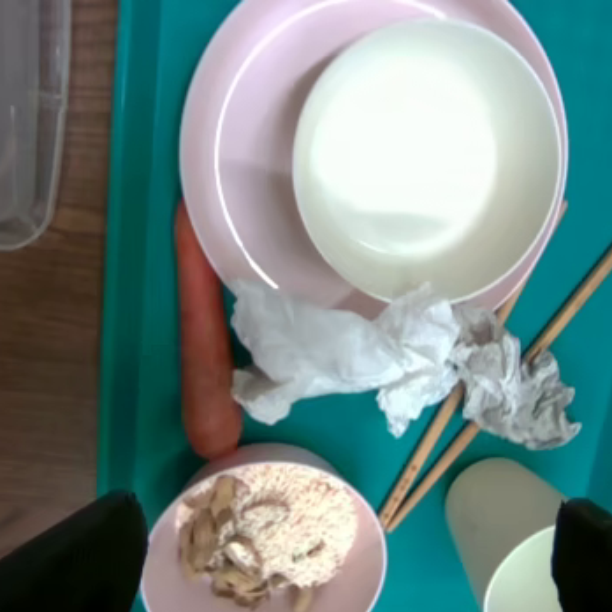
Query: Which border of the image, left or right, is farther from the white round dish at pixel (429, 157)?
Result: left
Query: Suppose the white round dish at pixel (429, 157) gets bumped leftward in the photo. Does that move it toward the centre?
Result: yes
